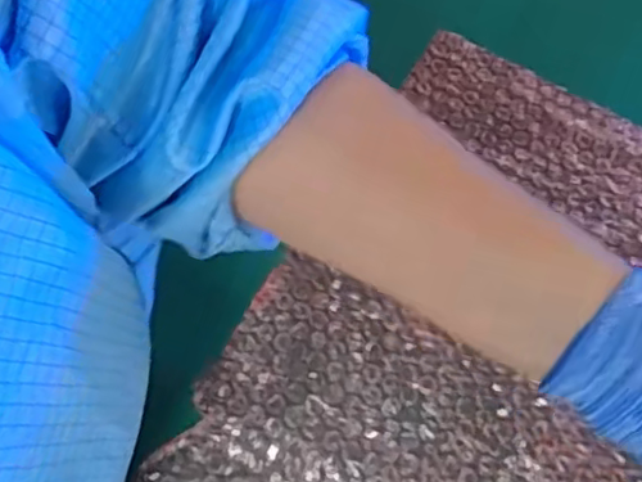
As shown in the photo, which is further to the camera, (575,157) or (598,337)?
(575,157)

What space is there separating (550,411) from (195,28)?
26.3 centimetres

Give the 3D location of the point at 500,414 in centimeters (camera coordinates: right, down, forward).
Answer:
(9.4, 9.1, 39.7)

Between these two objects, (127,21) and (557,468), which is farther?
(557,468)

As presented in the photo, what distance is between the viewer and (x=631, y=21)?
0.520 metres

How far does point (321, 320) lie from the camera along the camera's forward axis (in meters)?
0.422

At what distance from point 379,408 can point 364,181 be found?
6.56 inches

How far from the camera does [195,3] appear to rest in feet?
0.884

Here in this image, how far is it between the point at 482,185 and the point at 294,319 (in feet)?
0.573

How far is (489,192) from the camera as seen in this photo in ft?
0.920

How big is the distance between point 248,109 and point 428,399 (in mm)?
203

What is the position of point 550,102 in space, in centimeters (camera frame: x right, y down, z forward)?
(14.2, -8.6, 45.2)

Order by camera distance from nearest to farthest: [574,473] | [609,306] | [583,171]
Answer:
[609,306] < [574,473] < [583,171]

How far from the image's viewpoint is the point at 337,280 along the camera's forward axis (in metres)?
0.424

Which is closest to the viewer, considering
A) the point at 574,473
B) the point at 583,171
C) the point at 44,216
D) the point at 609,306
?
the point at 44,216

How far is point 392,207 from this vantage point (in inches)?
10.90

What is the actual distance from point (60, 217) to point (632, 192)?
328mm

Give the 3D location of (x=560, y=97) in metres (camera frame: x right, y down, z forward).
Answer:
(0.149, -0.089, 0.452)

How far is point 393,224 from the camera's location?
27.9 cm

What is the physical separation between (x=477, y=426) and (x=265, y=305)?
13.2 cm

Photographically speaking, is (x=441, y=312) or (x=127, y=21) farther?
(x=441, y=312)

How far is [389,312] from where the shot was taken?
41.7 cm

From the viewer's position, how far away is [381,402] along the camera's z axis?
0.404 metres
